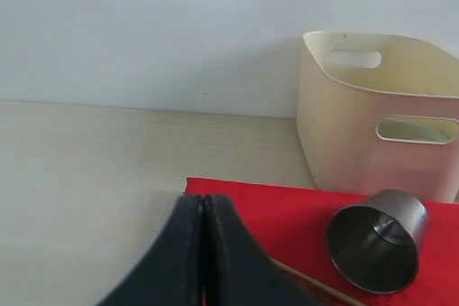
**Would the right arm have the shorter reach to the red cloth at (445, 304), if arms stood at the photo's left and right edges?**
yes

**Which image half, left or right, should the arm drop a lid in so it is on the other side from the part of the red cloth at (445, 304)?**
left

